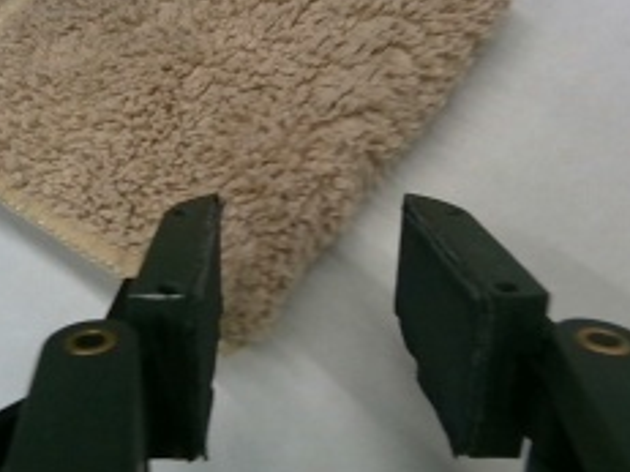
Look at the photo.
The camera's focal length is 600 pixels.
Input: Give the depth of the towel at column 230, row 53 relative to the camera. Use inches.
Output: 6.0 in.
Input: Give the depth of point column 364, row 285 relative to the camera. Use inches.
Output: 5.2 in.
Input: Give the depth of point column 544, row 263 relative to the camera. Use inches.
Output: 5.1 in.
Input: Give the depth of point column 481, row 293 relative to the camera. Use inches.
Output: 2.8 in.
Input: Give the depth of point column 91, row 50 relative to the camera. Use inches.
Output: 6.3 in.
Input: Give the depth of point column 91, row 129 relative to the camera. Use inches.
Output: 5.6 in.
